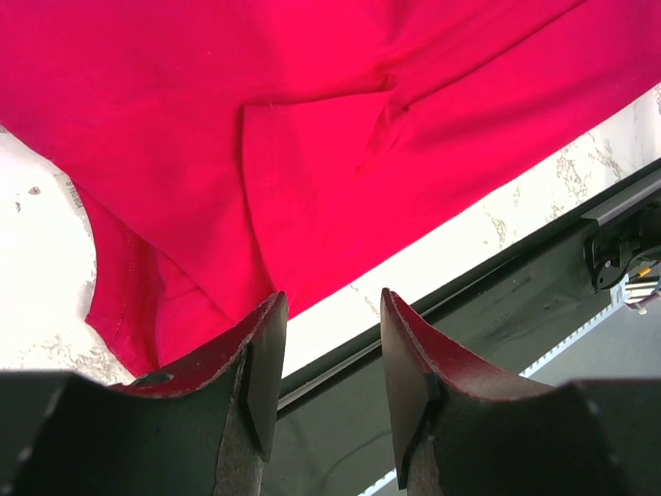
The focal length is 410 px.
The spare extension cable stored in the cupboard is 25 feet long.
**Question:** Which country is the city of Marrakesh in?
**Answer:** Marrakesh is in Morocco.

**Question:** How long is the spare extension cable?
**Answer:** 25 feet

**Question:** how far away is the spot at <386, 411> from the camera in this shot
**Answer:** 35.5cm.

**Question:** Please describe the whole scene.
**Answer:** A large red cloth lies folded and wrinkled on a white surface with marble-like markings. Two dark gripper fingers reach in from the bottom of the view. Beyond the edge of the surface there is a dark frame, with some cables and a pale toothed strip at the right.

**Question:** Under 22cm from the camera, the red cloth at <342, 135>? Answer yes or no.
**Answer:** No.

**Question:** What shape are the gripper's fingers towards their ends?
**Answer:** They taper to narrow, pointed tips.

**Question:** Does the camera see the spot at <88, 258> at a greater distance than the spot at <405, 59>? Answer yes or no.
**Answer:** No.

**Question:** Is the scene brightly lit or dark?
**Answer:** Brightly lit

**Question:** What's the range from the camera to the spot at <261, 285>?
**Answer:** 26.9cm.

